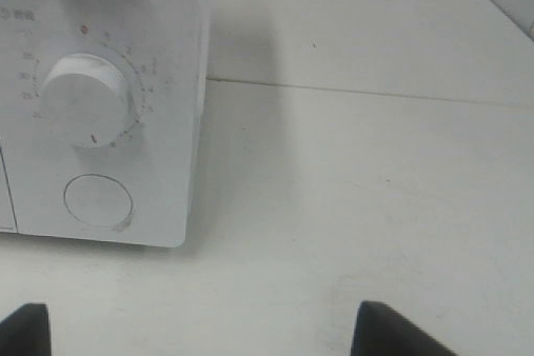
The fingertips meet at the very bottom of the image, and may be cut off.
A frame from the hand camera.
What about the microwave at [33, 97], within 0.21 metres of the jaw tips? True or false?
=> true
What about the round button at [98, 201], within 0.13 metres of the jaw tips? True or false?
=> false
